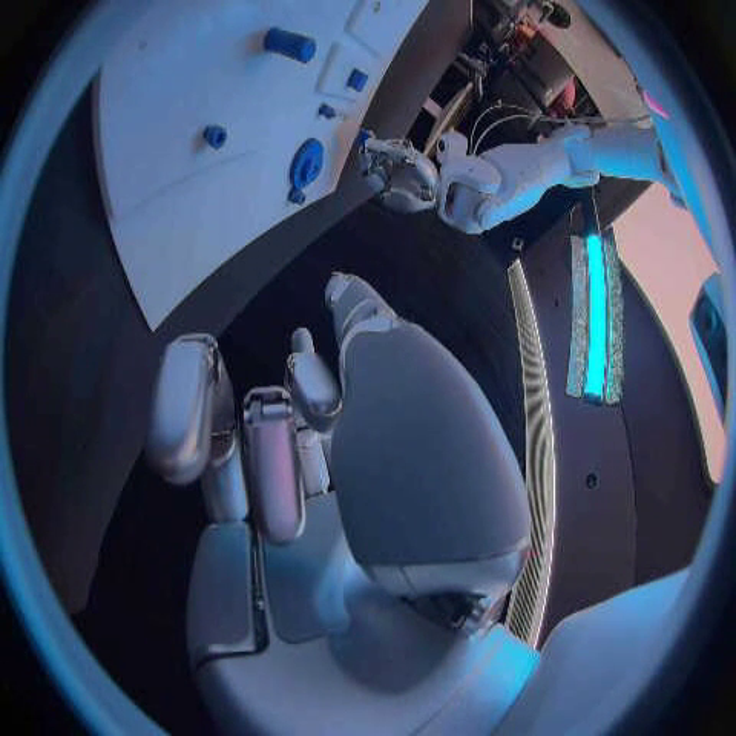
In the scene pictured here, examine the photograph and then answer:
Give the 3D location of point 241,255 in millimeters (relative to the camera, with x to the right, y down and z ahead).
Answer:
(-170, -127, 247)

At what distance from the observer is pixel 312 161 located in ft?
0.712

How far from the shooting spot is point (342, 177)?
37.4 centimetres

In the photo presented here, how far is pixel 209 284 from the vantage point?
213mm

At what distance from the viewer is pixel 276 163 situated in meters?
0.183

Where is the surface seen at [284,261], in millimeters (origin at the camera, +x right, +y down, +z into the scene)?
(-160, -176, 389)

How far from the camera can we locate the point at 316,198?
0.334m

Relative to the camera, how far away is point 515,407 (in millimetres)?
1270

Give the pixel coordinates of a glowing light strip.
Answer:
[595,315]

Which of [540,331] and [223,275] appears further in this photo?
[540,331]

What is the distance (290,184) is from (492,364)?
1.491m

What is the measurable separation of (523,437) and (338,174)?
1.638m

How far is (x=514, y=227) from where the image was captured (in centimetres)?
221.2

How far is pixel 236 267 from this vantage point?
0.830ft

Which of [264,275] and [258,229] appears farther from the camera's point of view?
[264,275]

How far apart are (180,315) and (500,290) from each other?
2.534 m

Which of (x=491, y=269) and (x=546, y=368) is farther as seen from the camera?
(x=491, y=269)

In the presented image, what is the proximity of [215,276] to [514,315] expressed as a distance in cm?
253.1
